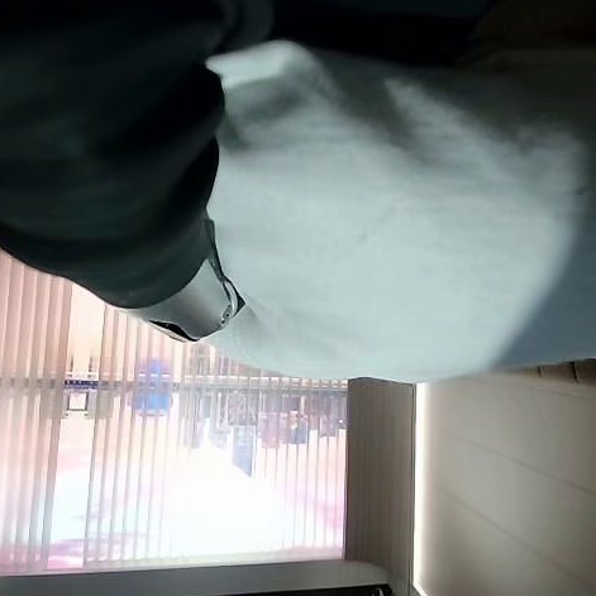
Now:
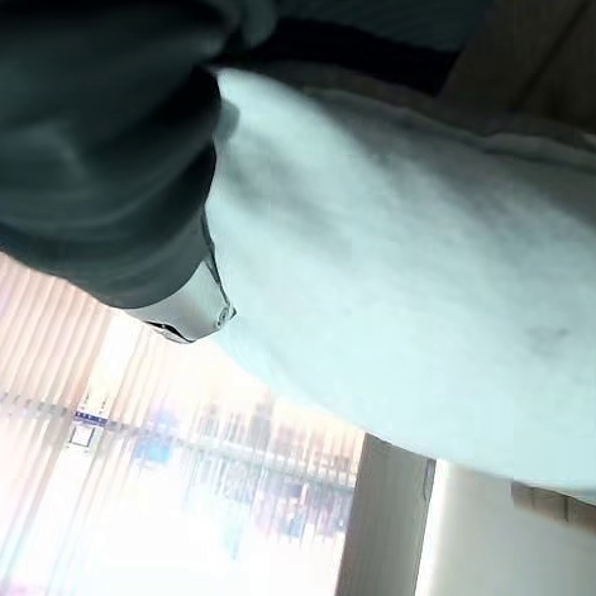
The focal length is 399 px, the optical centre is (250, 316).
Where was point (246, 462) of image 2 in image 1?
[243, 389]
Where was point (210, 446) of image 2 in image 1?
[206, 382]
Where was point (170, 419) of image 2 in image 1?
[160, 367]
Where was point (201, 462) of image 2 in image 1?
[201, 399]
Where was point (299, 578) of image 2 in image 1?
[311, 477]
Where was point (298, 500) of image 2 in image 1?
[298, 411]
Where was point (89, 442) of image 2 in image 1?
[86, 405]
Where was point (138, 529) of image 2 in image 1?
[156, 471]
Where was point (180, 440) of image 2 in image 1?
[176, 384]
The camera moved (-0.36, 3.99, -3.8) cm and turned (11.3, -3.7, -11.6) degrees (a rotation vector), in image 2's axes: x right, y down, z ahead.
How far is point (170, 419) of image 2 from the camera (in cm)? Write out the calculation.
Match in image 1: (160, 367)
Lens distortion: small
With the camera's turn undone = (160, 367) rotated by (-11.3, 3.7, 11.6) degrees = (167, 431)
Parallax in y = 431 - 419 = 12 px
Pixels from centre = 431 - 316 = 115 px
Depth = (focal length · move down - pixels from centre · move ahead) / parallax = (399 · 3.99 - 115 · (-3.8)) / 12 = (1592.01 - (-437)) / 12 = 2029.01 / 12 = 169.1 cm
